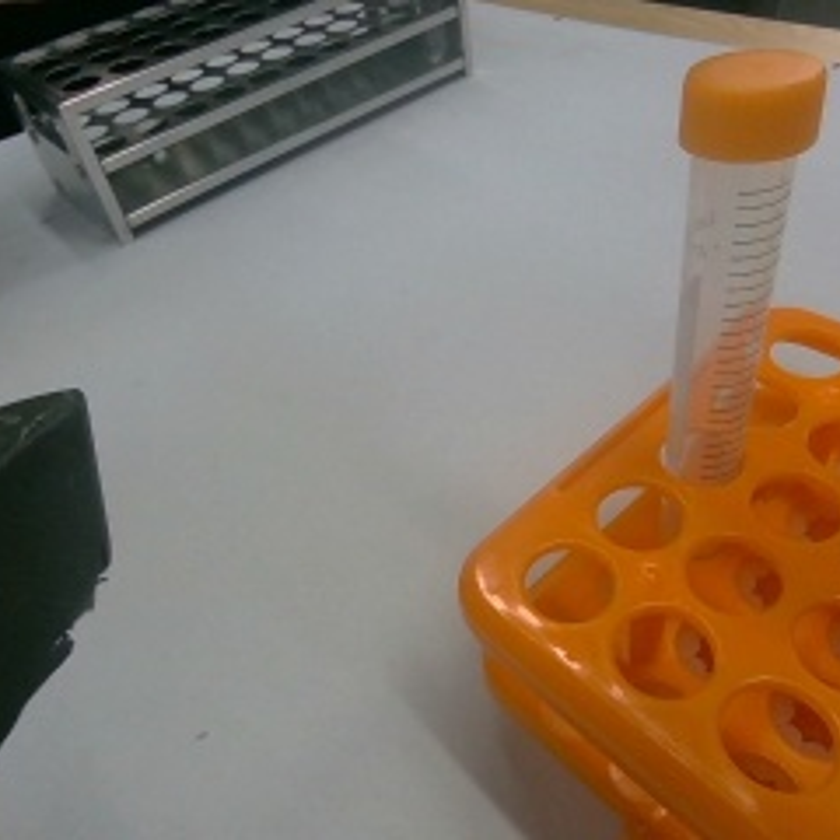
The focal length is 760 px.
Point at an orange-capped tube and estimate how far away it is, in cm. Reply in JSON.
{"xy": [750, 92], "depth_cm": 11.2}
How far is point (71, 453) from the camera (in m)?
0.078
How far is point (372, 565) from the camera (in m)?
0.221
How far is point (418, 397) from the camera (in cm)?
27.0
